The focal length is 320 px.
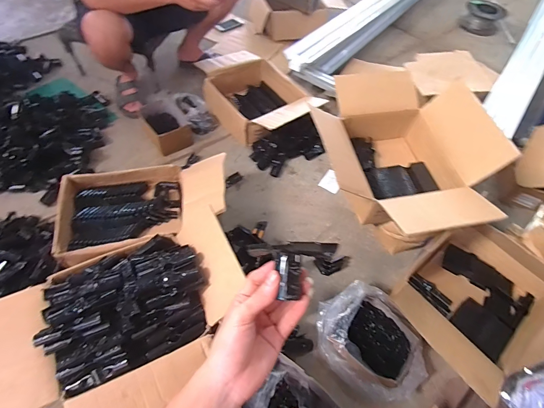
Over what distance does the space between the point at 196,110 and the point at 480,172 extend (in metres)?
1.027

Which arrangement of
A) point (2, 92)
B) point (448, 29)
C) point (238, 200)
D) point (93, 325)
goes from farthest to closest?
point (448, 29) → point (2, 92) → point (238, 200) → point (93, 325)

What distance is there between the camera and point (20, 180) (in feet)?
3.458

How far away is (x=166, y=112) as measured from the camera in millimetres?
1276

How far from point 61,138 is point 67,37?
50.7cm

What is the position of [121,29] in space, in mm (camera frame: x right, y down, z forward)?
(-489, -570, 1046)

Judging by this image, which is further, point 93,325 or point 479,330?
point 479,330

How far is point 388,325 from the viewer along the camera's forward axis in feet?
2.776

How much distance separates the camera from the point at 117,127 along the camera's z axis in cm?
127.0

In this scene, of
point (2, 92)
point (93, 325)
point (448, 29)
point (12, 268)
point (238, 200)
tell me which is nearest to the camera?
point (93, 325)

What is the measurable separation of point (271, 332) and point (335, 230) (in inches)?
27.98

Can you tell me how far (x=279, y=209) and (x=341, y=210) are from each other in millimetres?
221

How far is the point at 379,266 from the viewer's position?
1.008m

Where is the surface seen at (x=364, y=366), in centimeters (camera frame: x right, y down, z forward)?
(21.8, 38.0, 75.1)

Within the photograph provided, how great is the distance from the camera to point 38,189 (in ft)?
3.492

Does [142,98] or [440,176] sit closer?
[440,176]

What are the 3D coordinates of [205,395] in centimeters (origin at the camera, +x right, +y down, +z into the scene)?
(-6.8, 19.5, 32.6)

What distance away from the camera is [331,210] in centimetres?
113.2

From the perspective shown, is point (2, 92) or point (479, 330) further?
point (2, 92)

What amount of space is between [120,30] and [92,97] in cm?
40.6

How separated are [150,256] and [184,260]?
86 millimetres

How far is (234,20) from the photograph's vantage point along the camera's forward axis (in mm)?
1787

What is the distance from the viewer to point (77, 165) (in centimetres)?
113.2
